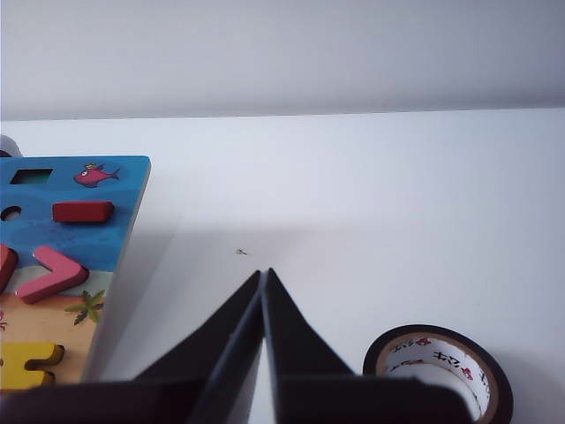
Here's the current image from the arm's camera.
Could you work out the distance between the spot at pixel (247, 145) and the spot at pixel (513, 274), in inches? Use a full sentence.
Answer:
The actual distance between the spot at pixel (247, 145) and the spot at pixel (513, 274) is close to 11.6 in.
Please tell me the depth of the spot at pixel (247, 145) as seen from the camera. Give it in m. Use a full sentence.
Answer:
The estimated depth of the spot at pixel (247, 145) from the camera is 0.455 m.
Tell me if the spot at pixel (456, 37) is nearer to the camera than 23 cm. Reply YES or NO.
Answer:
NO.
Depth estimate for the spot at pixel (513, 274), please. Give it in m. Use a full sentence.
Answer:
The estimated depth of the spot at pixel (513, 274) from the camera is 0.262 m.
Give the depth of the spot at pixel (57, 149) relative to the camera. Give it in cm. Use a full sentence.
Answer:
The estimated depth of the spot at pixel (57, 149) from the camera is 46.6 cm.
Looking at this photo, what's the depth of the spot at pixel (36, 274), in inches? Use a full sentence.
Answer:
The spot at pixel (36, 274) is at a depth of 8.8 in.
